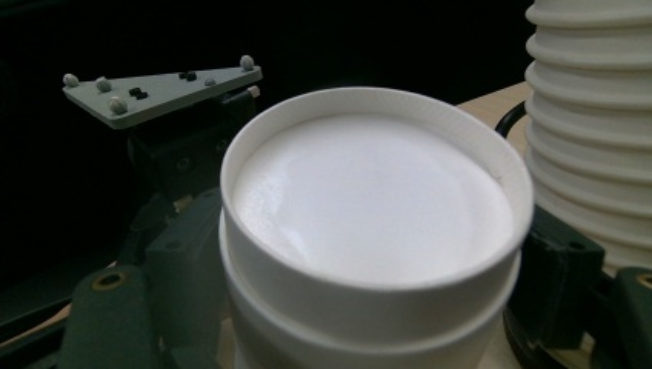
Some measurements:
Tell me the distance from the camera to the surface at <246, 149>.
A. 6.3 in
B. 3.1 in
B

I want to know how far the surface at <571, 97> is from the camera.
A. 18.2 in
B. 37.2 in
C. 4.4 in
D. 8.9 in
C

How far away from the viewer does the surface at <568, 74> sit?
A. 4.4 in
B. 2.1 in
A

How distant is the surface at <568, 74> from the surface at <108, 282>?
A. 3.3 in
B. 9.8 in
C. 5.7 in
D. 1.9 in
C

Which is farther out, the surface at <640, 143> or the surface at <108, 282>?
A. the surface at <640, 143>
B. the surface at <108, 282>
A

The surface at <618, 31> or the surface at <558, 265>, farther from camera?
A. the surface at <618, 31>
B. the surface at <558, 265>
A

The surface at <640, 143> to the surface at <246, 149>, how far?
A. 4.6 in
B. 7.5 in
A

